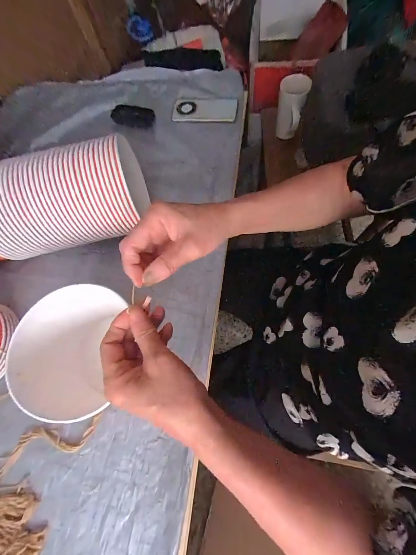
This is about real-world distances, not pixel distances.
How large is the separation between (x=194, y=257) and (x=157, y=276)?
4.4 cm

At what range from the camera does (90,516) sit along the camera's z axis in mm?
338

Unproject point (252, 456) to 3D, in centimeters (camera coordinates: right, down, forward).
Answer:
(4.0, 16.4, 21.5)

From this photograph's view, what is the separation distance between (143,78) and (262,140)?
0.399m

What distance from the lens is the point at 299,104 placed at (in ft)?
2.197

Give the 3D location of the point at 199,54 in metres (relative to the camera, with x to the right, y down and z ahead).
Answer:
(-0.032, -0.846, 0.891)

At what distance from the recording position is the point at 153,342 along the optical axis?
0.230m

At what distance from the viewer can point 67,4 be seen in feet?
2.353

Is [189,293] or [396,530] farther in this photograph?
[189,293]

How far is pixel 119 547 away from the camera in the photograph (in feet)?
1.064

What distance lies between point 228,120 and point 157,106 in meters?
0.178

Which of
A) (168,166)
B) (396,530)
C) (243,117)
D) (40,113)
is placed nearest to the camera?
(396,530)

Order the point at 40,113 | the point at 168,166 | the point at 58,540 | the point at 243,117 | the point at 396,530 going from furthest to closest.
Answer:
the point at 40,113
the point at 243,117
the point at 168,166
the point at 58,540
the point at 396,530

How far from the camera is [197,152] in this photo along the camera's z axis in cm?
55.3

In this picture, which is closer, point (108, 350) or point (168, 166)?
point (108, 350)

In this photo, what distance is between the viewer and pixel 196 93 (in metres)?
0.589

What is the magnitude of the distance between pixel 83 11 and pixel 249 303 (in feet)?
3.542

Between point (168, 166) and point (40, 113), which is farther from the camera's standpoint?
point (40, 113)

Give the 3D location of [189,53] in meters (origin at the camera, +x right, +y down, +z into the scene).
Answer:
(-0.069, -0.854, 0.896)

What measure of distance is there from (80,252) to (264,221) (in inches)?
14.80

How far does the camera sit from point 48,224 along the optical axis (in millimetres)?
424

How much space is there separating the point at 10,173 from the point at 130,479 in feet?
1.653

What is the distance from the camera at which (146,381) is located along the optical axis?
0.210m
